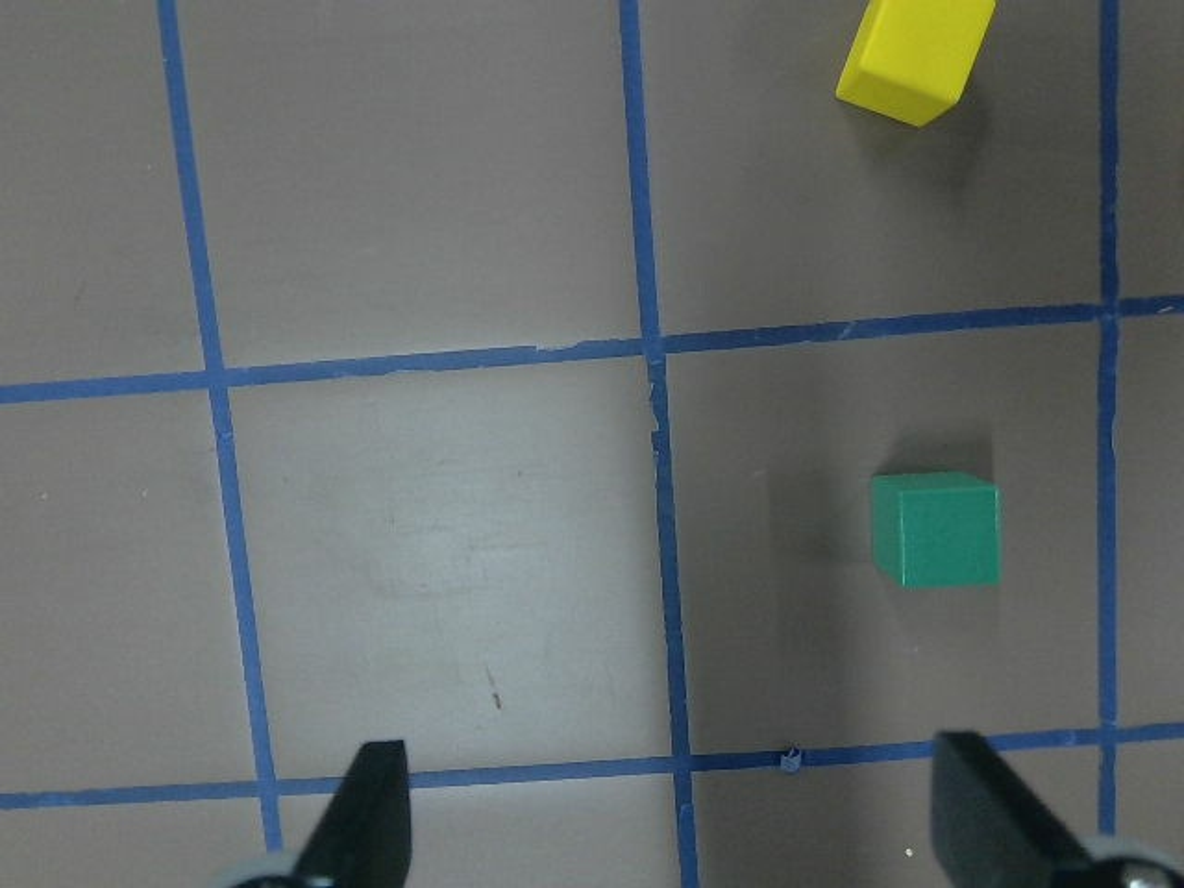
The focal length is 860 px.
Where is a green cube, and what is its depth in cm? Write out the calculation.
Pixel: (935, 528)
Opposite edges: (872, 529), (999, 529)
Apparent size = 999 − 872 = 127 px
True size ≈ 6.2 cm
Depth = focal length × true size ÷ apparent size = 860 × 6.2 ÷ 127 = 42.0 cm
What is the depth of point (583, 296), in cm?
45.7
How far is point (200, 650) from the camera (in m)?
0.486
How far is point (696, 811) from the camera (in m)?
0.492
